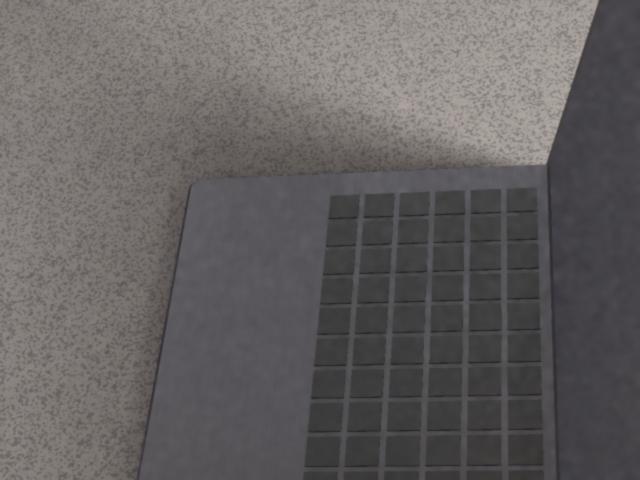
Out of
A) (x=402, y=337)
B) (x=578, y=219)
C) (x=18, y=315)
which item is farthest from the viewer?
(x=18, y=315)

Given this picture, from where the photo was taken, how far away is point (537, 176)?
758 mm

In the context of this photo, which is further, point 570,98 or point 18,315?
point 18,315

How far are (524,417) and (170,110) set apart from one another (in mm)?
308

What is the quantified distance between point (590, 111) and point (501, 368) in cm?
13.0

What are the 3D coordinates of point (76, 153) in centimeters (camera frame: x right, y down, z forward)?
(-14.4, -5.1, 83.9)

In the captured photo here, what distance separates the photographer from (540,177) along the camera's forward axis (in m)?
0.76

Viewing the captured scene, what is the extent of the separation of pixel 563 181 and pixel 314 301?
14.0 cm

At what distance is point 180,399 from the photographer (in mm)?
701

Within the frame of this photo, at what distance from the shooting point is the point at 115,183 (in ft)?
2.68

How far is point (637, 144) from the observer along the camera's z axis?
559mm

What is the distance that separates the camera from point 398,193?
765 mm

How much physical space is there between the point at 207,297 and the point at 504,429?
0.572 ft

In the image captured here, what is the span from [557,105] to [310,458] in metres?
0.27

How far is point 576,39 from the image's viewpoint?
0.84 metres

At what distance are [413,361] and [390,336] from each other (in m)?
0.02

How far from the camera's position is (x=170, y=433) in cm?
68.9

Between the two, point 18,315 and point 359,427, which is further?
point 18,315

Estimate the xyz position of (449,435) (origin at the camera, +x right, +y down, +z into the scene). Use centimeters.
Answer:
(6.1, 9.2, 66.4)

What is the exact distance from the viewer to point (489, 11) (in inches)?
33.98

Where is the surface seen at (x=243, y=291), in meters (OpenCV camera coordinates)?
(-0.040, 0.027, 0.738)

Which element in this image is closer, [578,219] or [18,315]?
[578,219]

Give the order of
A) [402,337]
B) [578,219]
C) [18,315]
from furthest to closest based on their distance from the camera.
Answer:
[18,315] > [402,337] > [578,219]
